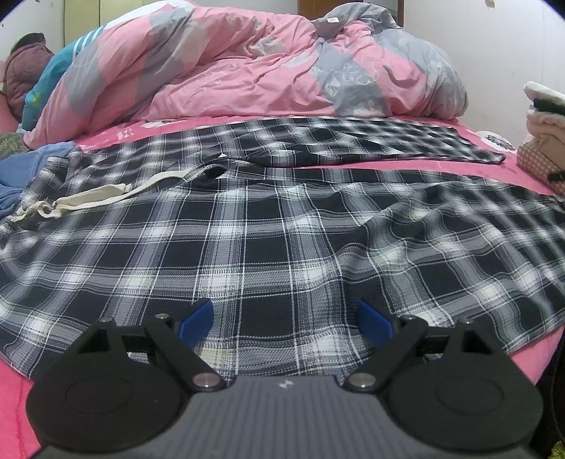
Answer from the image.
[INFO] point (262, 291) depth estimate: 6.5 inches
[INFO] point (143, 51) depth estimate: 19.5 inches
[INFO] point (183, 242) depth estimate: 8.0 inches
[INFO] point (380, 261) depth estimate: 7.1 inches
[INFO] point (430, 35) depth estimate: 50.5 inches
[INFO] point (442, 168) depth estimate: 13.8 inches
